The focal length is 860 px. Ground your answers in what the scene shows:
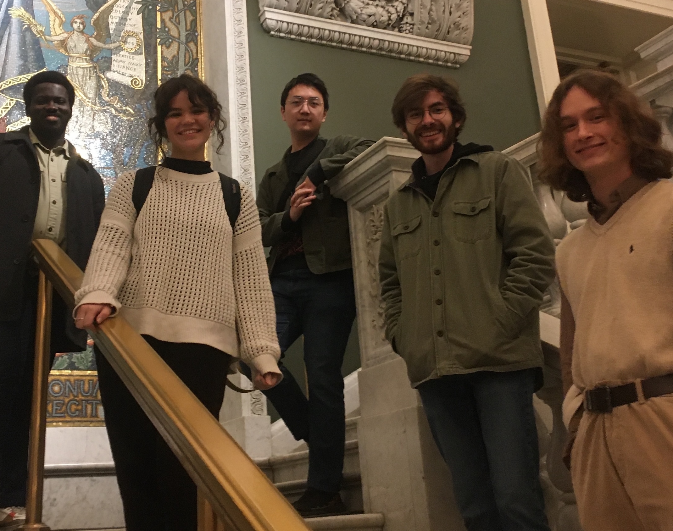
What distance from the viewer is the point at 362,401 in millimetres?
2733

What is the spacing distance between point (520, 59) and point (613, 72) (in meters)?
4.01

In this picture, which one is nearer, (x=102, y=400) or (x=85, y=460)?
(x=102, y=400)

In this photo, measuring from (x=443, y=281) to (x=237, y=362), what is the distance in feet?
1.79

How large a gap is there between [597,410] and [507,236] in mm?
692

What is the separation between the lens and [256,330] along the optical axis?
207 cm

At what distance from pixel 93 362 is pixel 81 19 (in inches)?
71.6

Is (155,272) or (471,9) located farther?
(471,9)

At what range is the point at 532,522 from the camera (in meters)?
1.86

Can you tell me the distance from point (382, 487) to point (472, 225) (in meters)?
0.86

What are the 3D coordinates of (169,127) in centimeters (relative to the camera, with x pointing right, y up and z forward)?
(-41, 34, 213)

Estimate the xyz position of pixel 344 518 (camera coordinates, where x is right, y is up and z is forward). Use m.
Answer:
(0.02, -0.71, 2.43)

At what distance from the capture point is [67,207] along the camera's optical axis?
2729 mm

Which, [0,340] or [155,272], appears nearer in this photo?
[155,272]

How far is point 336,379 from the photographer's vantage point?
268 centimetres

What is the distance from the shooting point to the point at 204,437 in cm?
142

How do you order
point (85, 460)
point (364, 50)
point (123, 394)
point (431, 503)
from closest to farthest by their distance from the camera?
1. point (123, 394)
2. point (431, 503)
3. point (85, 460)
4. point (364, 50)

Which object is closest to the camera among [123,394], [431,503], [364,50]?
[123,394]

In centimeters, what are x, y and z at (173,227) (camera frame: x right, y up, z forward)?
(-39, 9, 206)

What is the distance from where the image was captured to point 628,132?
5.25 feet

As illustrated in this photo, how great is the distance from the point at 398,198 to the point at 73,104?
1.45 meters

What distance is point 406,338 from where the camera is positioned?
2.15 m

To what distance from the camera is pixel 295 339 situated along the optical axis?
2887 millimetres
